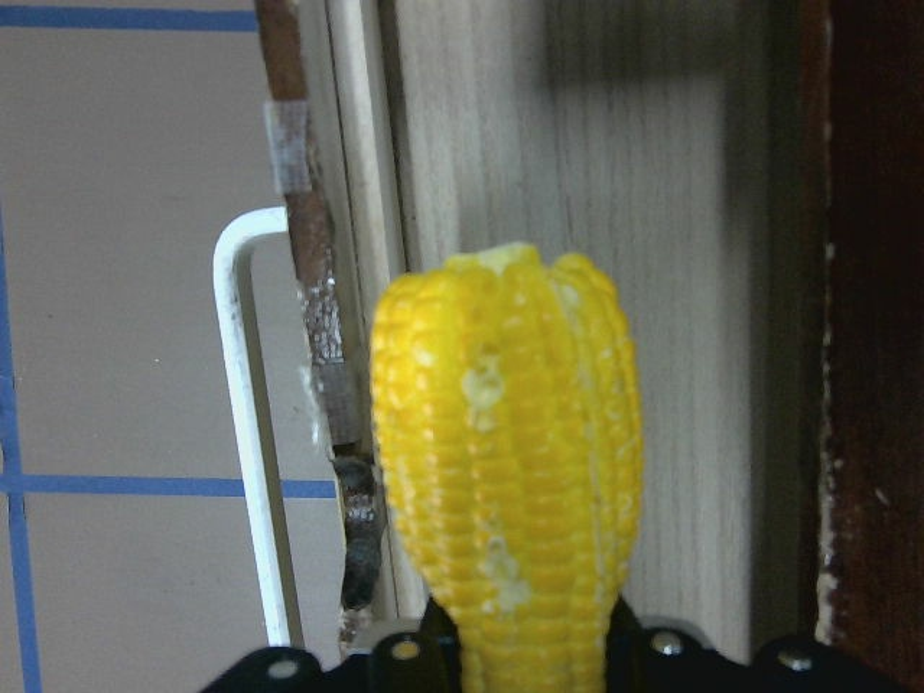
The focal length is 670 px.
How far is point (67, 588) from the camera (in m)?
0.37
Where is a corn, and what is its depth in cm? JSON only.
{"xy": [508, 419], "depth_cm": 10.7}
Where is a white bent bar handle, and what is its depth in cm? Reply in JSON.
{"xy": [238, 238], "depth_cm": 19.6}
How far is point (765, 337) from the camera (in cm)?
17.9
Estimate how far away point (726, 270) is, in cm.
18.6
